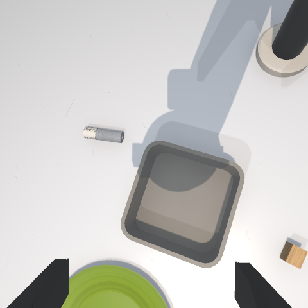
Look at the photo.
Would you say the bin at x=183, y=203 sits under 700mm away from the camera? yes
Give me the range from the camera to the block at x=293, y=254. Measure in millimeters. 387
What's the distance from my viewpoint to the battery at x=103, y=135? Measure in millimeters. 470
Estimate the camera's range to pixel x=294, y=211. Measure in millimeters. 422
